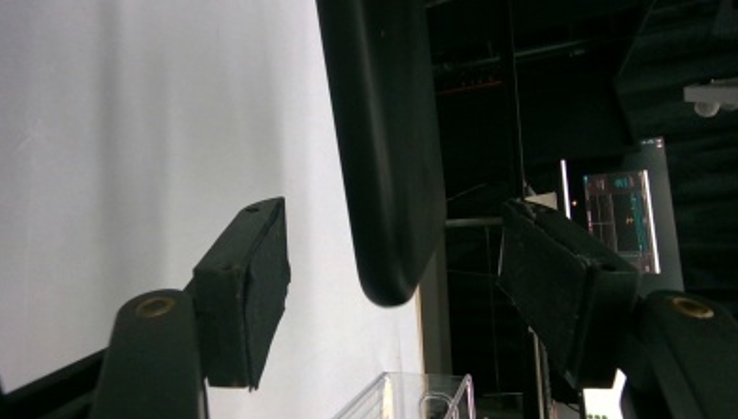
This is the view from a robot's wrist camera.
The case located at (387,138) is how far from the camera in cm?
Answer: 9.4 cm
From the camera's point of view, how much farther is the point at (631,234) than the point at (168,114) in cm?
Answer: 137.4 cm
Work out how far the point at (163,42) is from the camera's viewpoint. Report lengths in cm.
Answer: 17.1 cm
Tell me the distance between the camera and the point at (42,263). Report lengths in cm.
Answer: 12.3 cm
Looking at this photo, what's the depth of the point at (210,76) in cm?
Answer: 19.6 cm
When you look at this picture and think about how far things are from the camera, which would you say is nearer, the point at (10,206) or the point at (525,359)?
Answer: The point at (10,206)
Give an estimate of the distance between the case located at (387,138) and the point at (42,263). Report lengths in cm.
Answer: 11.3 cm
